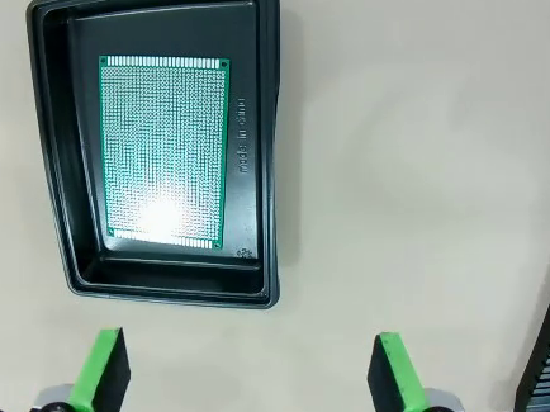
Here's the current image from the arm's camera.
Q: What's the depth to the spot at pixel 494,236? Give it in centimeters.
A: approximately 27.3 centimetres
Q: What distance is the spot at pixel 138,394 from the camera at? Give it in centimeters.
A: approximately 35.2 centimetres
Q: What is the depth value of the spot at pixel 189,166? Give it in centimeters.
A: approximately 27.1 centimetres
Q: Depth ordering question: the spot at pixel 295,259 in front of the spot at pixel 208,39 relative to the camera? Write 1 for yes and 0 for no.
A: 0
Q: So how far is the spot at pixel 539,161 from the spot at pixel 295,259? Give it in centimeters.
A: approximately 17.0 centimetres
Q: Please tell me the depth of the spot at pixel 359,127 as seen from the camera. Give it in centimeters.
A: approximately 25.5 centimetres
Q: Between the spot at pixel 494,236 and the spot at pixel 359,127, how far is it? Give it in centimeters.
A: approximately 11.7 centimetres
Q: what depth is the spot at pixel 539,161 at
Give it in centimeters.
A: approximately 25.2 centimetres
